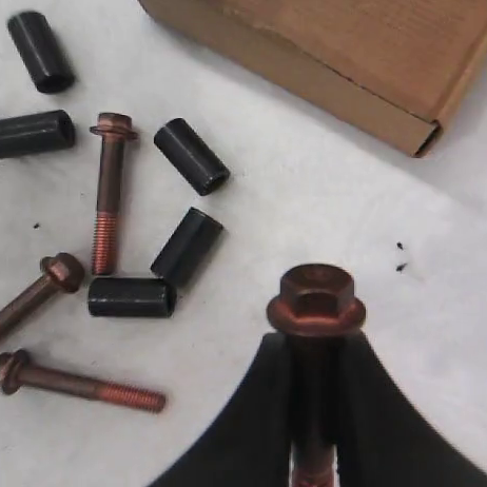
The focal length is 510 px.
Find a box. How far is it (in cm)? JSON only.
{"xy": [385, 54], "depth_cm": 22.2}
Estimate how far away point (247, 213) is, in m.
0.225
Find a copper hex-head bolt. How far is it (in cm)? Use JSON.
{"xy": [113, 128], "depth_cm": 21.6}
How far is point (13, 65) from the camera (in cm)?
22.1
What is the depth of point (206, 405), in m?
0.223
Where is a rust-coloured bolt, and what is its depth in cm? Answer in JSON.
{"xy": [63, 271], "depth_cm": 21.6}
